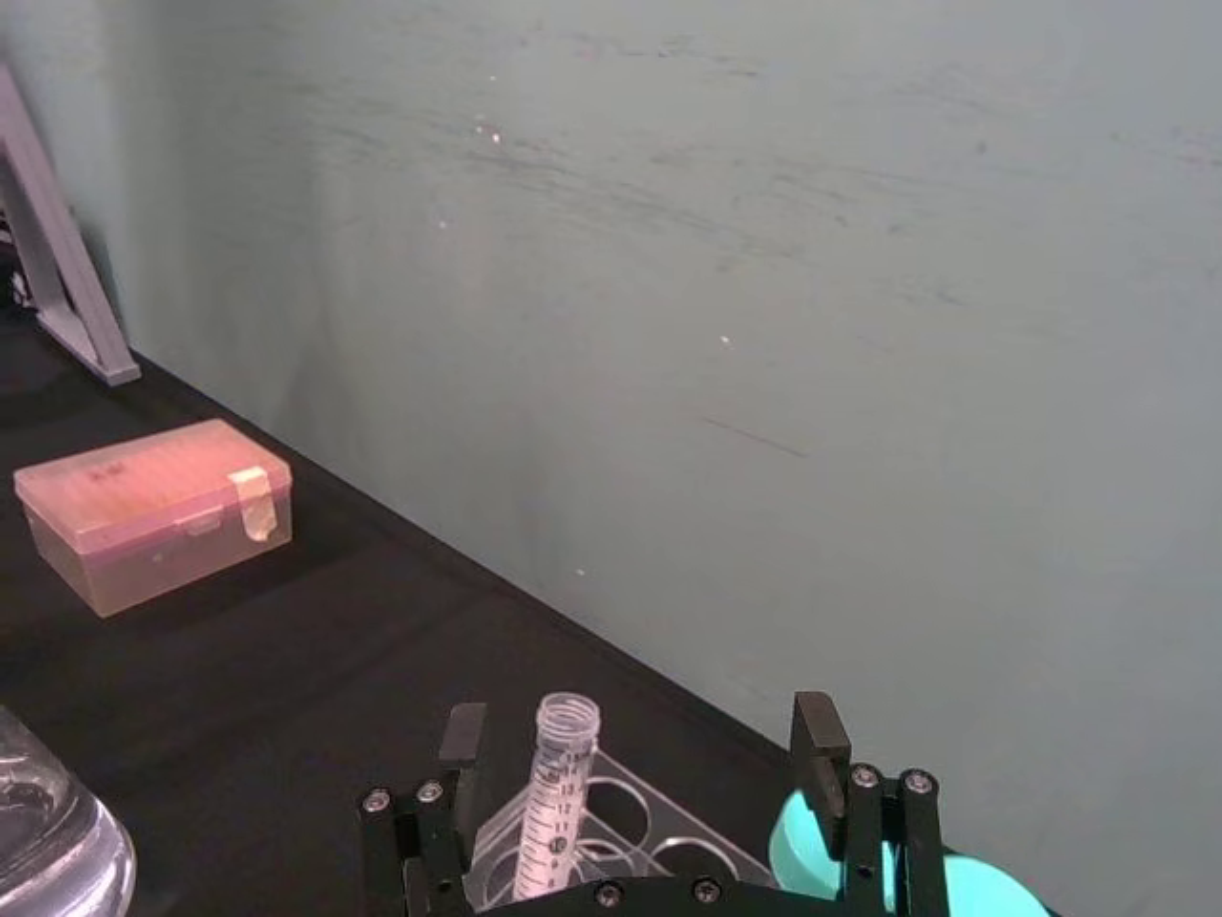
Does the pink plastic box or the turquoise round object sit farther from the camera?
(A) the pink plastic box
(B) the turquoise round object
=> A
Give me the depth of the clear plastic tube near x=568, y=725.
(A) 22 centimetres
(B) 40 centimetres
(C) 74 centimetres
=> A
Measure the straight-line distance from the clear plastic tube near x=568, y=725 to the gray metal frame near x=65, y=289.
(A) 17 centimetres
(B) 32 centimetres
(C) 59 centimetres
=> C
